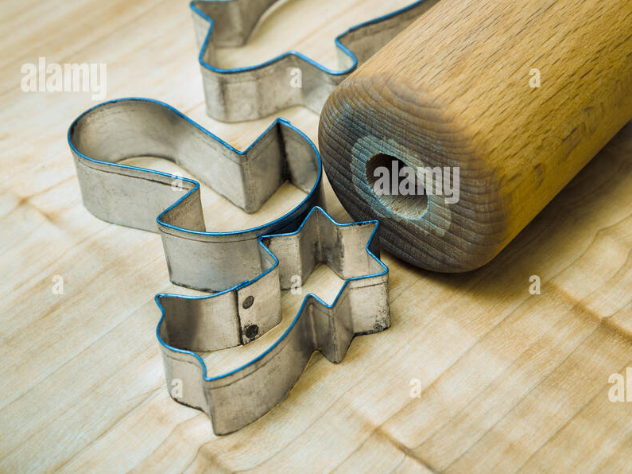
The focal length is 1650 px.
The hole in rolling pin is how far from the camera? Answer: The depth is 0.344 metres.
How far from the camera would you say the wooden roller barrel is? Answer: The wooden roller barrel sits about 0.326 metres away.
Checking: how far is the point at x=331, y=421 from my camera right now? Answer: Its depth is about 0.326 metres.
At what distance from the camera does the point at x=125, y=213 appear? Answer: Somewhere near 0.362 metres.
Give me the depth of the point at x=540, y=454. Answer: The point at x=540, y=454 sits about 0.319 metres away.
